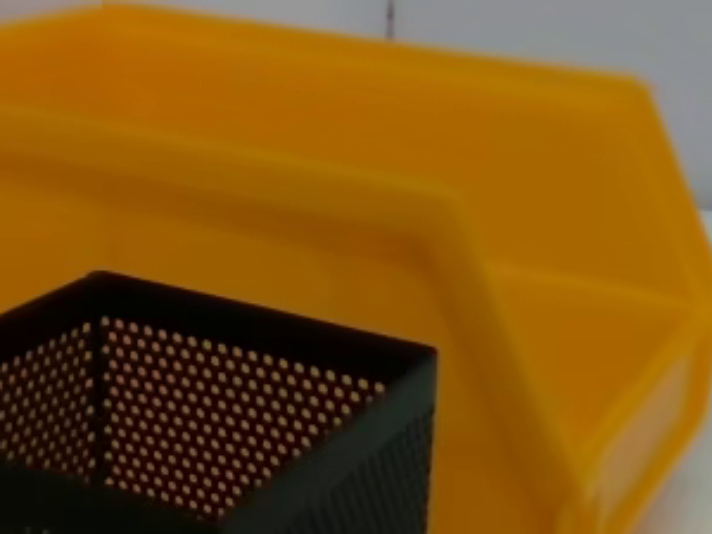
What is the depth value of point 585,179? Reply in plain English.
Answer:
Roughly 41.0 cm from the viewpoint.
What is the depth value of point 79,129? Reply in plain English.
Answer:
Roughly 33.1 cm from the viewpoint.
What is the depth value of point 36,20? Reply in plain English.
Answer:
Roughly 44.2 cm from the viewpoint.
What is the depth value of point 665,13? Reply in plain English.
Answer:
Roughly 71.1 cm from the viewpoint.
